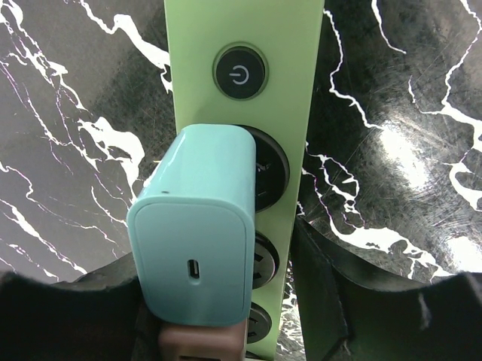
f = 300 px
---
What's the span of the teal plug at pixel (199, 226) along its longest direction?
2.4 inches
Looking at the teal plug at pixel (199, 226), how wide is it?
1.1 inches
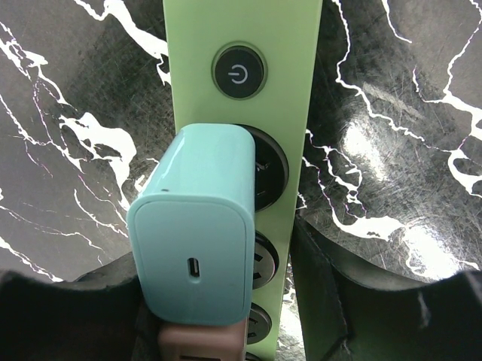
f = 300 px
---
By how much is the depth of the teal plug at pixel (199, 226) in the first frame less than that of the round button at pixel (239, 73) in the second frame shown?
0.9 inches
